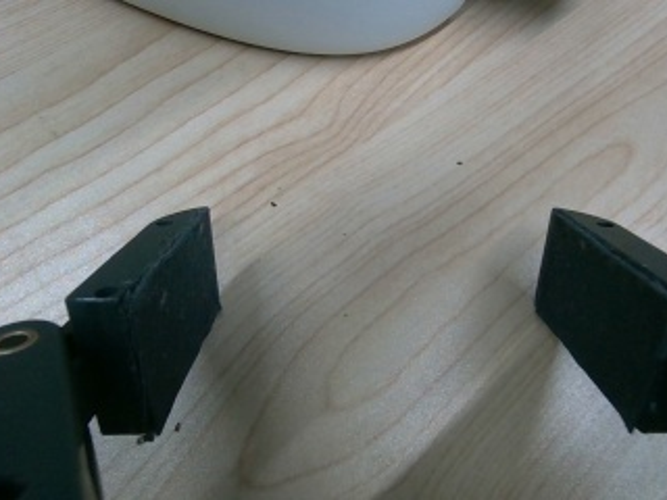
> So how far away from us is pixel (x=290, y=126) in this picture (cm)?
12.6 cm
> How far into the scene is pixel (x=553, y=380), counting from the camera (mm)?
96 mm
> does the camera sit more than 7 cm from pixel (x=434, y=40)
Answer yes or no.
Yes
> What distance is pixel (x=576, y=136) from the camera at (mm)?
123 mm
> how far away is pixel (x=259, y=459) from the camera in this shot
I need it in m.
0.092 m
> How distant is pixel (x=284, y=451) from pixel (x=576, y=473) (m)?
0.059 m
